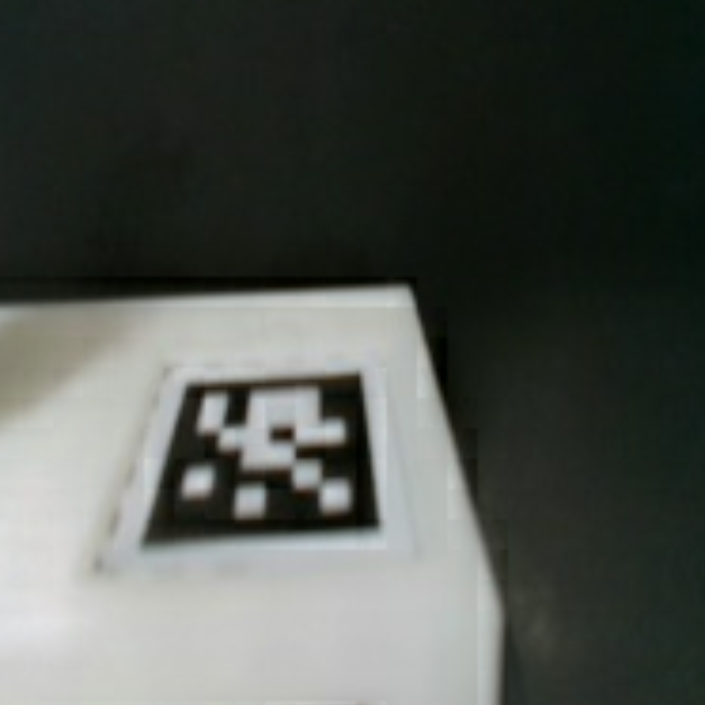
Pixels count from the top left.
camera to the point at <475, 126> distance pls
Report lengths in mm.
Somewhere near 88 mm.
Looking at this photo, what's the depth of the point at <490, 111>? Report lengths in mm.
Approximately 88 mm.
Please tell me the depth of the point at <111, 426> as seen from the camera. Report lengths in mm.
Around 70 mm.
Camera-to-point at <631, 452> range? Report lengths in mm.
Looks like 99 mm.
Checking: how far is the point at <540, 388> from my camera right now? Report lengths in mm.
I'd say 97 mm.
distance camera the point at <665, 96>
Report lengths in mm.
About 88 mm.
